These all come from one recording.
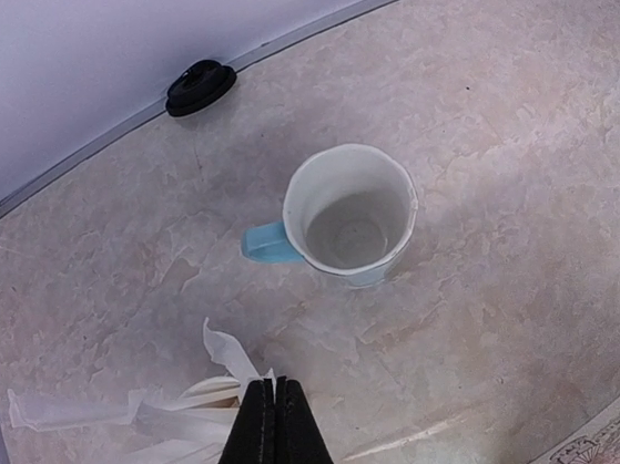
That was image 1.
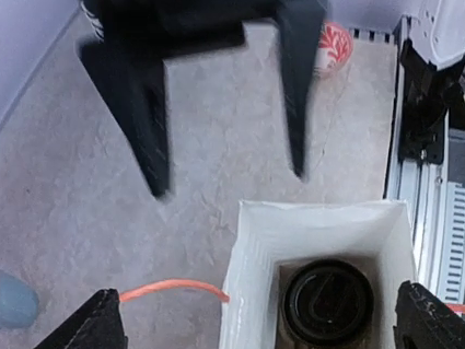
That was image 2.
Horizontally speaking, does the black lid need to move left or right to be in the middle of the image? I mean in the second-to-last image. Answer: right
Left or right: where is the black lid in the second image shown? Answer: right
